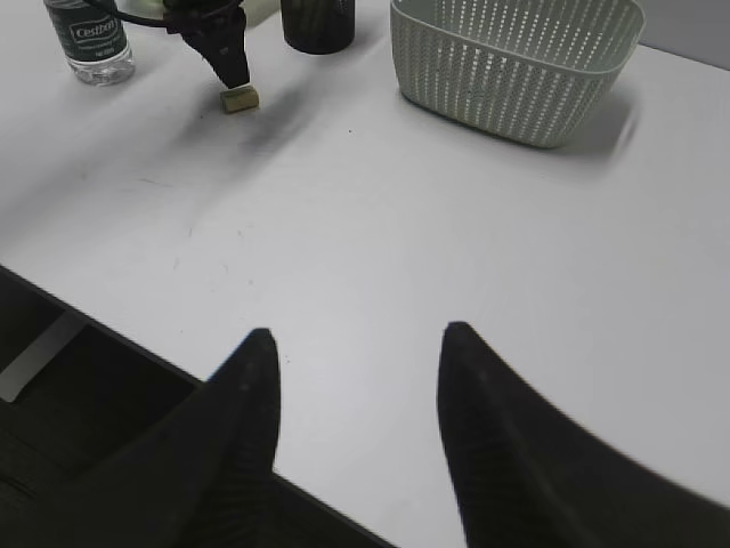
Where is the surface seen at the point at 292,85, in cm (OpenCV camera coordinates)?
(-7.6, -16.9, 56.3)

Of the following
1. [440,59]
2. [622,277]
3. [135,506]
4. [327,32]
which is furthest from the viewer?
[327,32]

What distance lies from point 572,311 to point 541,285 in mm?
28

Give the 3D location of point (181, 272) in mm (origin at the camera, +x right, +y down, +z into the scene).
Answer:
(-138, 14, 416)

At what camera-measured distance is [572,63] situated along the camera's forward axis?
0.576 metres

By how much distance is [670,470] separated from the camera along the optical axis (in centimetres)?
33.5

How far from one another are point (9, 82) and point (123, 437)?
2.382 ft

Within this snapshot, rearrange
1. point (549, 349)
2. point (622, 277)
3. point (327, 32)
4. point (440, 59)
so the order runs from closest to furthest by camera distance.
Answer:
1. point (549, 349)
2. point (622, 277)
3. point (440, 59)
4. point (327, 32)

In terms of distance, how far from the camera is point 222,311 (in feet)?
1.301

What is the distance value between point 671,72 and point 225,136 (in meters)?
0.467

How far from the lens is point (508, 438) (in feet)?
0.257

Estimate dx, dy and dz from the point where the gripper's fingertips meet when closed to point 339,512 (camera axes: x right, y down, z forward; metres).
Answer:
(-0.015, 0.120, 0.195)

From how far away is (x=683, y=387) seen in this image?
369 mm

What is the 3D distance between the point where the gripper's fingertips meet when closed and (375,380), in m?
0.252

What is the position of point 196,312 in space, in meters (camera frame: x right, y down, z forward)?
(-0.121, 0.041, 0.395)

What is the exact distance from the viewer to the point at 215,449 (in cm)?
7.5

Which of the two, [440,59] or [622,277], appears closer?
[622,277]

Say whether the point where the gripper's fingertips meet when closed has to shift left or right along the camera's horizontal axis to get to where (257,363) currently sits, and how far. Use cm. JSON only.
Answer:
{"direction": "left", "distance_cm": 1.8}

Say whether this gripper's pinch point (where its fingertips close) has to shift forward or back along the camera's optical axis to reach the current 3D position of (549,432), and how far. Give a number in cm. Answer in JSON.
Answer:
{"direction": "back", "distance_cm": 4.2}

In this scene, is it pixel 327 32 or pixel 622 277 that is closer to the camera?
pixel 622 277

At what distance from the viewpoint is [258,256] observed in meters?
0.427

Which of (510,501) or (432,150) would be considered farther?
(432,150)

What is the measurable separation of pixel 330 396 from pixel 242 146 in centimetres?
25.3

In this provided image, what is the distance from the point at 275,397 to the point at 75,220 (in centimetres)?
39.9

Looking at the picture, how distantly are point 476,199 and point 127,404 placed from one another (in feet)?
2.958

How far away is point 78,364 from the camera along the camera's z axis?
1.143 metres

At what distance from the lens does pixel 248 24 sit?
24.75 inches
